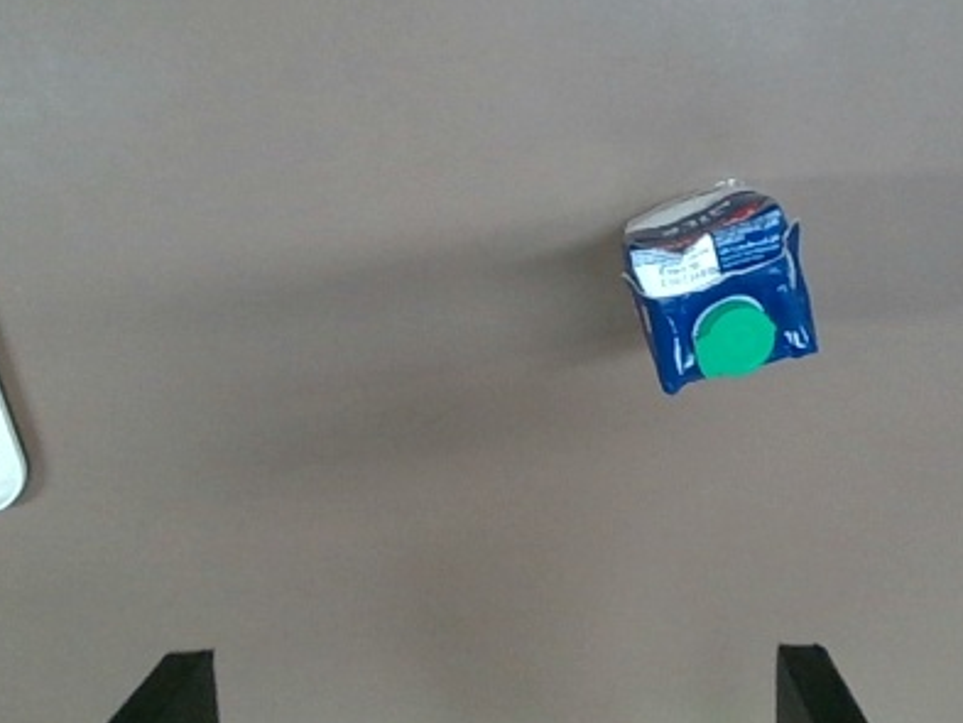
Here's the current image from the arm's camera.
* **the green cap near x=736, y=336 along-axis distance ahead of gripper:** 0.230 meters
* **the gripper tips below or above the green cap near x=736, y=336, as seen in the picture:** Below
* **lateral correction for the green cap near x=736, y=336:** Right
